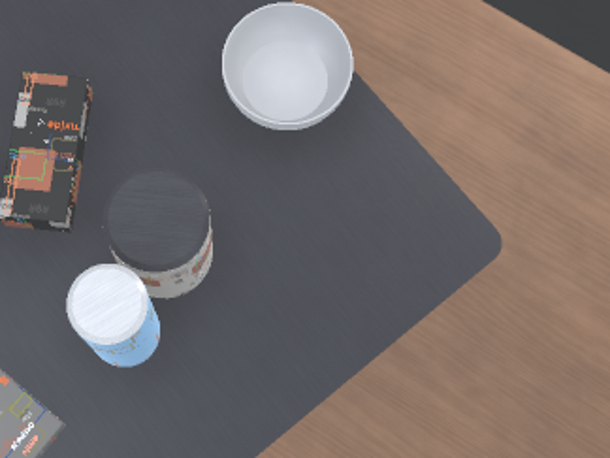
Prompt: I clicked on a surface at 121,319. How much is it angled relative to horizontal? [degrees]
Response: 1 deg.

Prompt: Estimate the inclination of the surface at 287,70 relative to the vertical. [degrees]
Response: 90 deg.

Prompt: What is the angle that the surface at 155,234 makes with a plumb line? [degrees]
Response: 90 deg.

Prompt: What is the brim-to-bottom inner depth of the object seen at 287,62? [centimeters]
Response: 3.7 cm.

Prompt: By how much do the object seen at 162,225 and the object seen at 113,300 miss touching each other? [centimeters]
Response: 0.5 cm.

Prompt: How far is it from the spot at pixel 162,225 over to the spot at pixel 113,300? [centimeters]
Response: 6.7 cm.

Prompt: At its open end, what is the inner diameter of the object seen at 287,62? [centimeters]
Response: 9.9 cm.

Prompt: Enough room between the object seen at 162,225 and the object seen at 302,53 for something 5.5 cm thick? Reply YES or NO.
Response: YES.

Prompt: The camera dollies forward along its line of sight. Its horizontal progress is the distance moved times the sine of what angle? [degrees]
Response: 14 deg.

